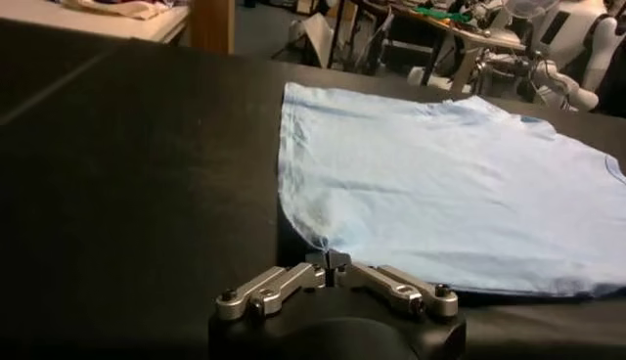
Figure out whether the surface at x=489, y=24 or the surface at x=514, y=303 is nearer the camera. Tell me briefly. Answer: The surface at x=514, y=303, I think.
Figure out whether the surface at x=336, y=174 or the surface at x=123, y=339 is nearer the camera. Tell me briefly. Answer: The surface at x=123, y=339, I think.
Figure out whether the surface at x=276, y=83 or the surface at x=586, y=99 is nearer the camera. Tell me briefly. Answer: The surface at x=276, y=83, I think.
